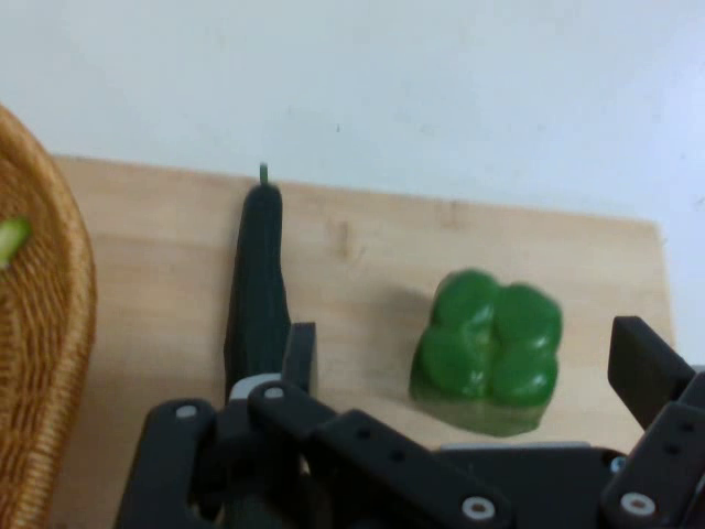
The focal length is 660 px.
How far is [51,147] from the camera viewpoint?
0.38m

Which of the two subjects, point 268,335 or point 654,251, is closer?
point 268,335

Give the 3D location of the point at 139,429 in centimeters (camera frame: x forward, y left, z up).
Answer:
(31.7, 10.1, -7.8)

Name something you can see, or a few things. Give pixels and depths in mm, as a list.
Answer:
- basket (50, 332): 318 mm
- pepper (490, 353): 275 mm
- board (364, 254): 369 mm
- cucumber (256, 287): 325 mm

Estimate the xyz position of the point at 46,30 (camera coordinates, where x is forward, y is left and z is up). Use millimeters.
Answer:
(406, 185, 141)

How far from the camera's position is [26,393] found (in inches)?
12.15

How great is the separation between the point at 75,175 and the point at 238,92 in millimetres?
109

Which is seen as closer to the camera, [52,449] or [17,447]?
[52,449]

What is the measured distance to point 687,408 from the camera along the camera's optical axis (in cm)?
11.9

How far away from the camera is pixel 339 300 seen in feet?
1.17

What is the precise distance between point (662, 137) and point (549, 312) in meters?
0.23

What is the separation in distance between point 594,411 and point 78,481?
255 millimetres

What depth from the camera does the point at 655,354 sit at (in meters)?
0.16

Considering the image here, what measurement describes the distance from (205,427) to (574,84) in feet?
1.30

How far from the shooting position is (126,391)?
12.71 inches

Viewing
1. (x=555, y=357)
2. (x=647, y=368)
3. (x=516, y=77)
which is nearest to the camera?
(x=647, y=368)

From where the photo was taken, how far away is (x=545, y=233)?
39.1 centimetres

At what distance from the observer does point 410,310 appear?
0.36 metres
